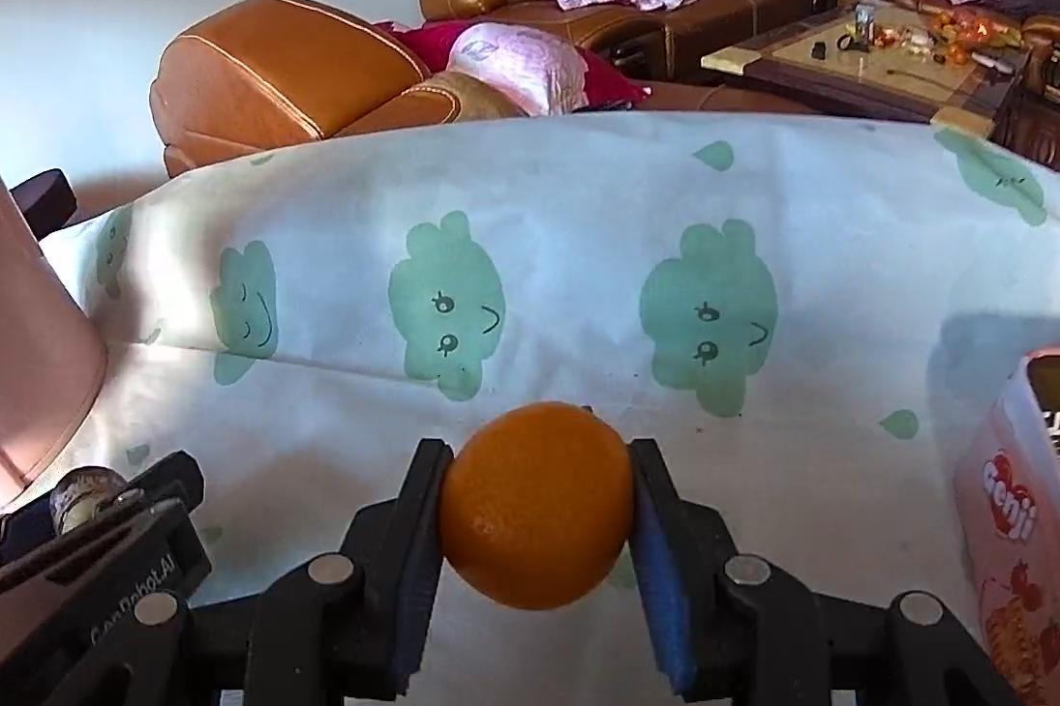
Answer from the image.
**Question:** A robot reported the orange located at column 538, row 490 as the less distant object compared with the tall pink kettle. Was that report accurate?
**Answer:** yes

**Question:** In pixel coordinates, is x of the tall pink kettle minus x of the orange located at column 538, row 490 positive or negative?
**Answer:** negative

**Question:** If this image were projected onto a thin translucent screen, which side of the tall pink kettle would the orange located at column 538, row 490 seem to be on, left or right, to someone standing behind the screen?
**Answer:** left

